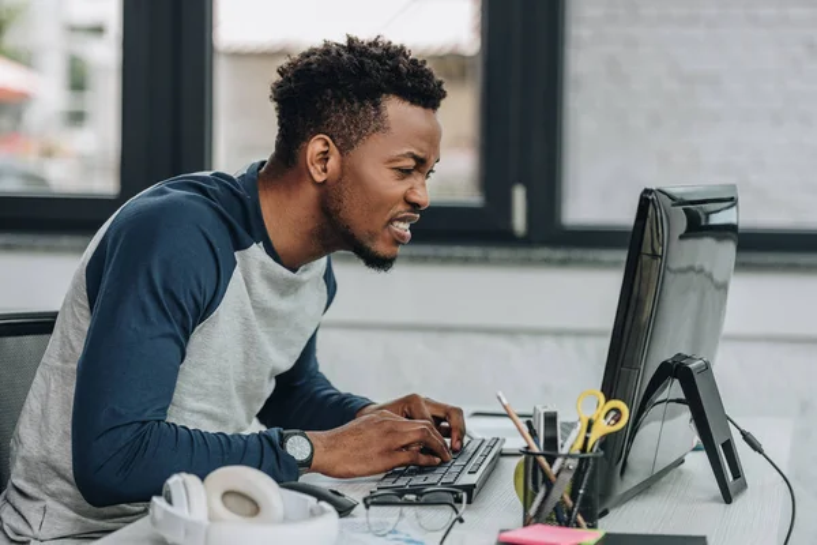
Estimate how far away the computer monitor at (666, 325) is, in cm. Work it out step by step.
Edge pixels: (687, 186), (623, 503)
True size across the line of sight ~ 35.2 cm
Apparent size = sqrt((687 - 623)**2 + (503 - 186)**2) = 323 px
Focal length ~ 1990 px
Depth = focal length * true size / apparent size = 1990 * 35.2 / 323 = 216.9 cm
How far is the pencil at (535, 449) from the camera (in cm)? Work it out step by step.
Edge pixels: (498, 391), (586, 528)
True size across the line of sight ~ 16.8 cm
Apparent size = sqrt((586 - 498)**2 + (528 - 391)**2) = 163 px
Depth = focal length * true size / apparent size = 1990 * 16.8 / 163 = 205.1 cm
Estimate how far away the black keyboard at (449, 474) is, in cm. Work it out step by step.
Edge pixels: (370, 495), (505, 441)
True size across the line of sight ~ 16.8 cm
Apparent size = sqrt((505 - 370)**2 + (495 - 441)**2) = 145 px
Depth = focal length * true size / apparent size = 1990 * 16.8 / 145 = 230.6 cm
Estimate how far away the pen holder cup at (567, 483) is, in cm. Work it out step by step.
Edge pixels: (523, 488), (592, 488)
True size across the line of sight ~ 7.1 cm
Apparent size = 592 - 523 = 69 px
Depth = focal length * true size / apparent size = 1990 * 7.1 / 69 = 204.8 cm
